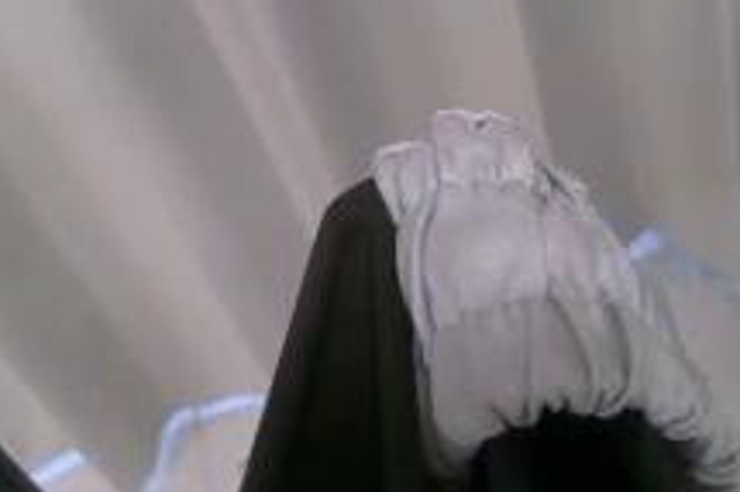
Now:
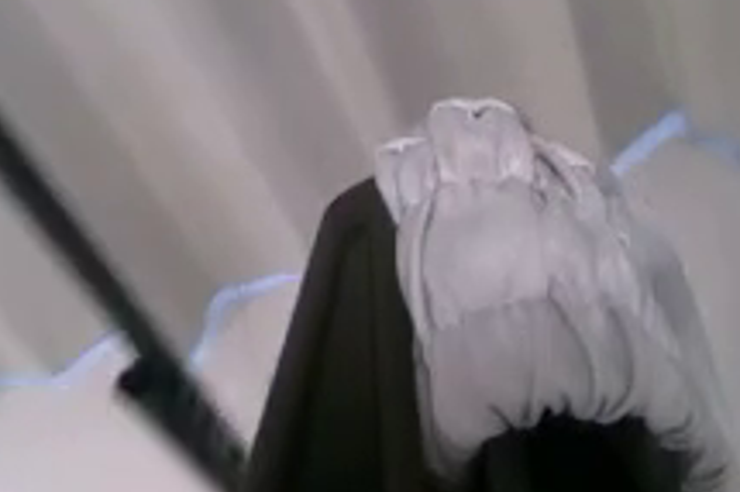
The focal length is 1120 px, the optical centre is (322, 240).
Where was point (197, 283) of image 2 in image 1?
[151, 405]
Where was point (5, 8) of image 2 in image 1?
out of view
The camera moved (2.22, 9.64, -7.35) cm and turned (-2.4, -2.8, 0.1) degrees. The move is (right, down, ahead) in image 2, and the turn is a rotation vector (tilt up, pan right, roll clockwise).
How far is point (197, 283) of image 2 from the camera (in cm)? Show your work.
In image 1: (151, 405)
Lens distortion: small
Without the rotation = (151, 405) rotated by (2.4, 2.8, -0.1) degrees = (208, 357)
Parallax in y = 357 - 283 = 74 px
Pixels from centre = 357 - 240 = 117 px
Depth = (focal length * move down - pixels from centre * move ahead) / parallax = (1120 * 9.64 - 117 * (-7.35)) / 74 = (10796.8 - (-859.95)) / 74 = 11656.75 / 74 = 157.5 cm
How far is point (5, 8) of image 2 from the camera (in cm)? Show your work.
In image 1: out of view, so can't triangulate
Estimated depth ≈ 119.5 cm
